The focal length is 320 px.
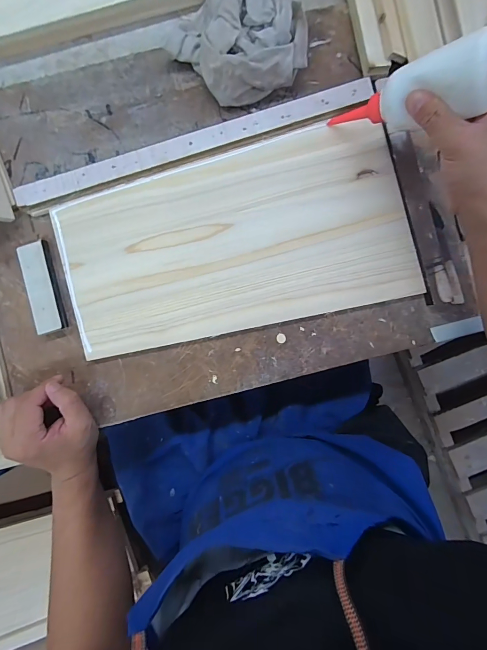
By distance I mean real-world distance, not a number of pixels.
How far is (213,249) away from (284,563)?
13.06 inches

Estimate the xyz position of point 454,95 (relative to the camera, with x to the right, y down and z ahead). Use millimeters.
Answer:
(189, -205, 287)

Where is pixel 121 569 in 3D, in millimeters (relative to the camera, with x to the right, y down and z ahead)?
(-151, 304, 400)

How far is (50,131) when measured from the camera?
1.350 feet

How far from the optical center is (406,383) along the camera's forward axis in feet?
3.59

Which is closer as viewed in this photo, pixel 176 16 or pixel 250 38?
pixel 250 38

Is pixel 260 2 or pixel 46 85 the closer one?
pixel 260 2

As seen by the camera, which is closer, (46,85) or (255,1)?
(255,1)

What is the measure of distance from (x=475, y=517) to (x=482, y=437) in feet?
0.81

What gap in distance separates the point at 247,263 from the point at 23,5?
433 mm

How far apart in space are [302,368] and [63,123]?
43.7 centimetres

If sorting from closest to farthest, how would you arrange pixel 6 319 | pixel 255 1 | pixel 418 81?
pixel 418 81 → pixel 255 1 → pixel 6 319

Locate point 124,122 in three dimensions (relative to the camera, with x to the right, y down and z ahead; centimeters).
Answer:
(-15.2, -25.9, 41.2)

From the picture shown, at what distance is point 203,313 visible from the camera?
1.309 feet

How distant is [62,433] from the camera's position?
1.188 ft

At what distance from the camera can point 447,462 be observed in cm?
103.6

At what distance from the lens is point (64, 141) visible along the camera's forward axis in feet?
1.35

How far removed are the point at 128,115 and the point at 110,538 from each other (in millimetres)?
535

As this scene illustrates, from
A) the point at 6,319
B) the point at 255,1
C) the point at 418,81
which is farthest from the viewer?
the point at 6,319

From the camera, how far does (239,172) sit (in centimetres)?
39.9

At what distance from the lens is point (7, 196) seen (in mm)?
397

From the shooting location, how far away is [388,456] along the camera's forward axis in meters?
0.46

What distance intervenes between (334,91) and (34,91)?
0.38 meters
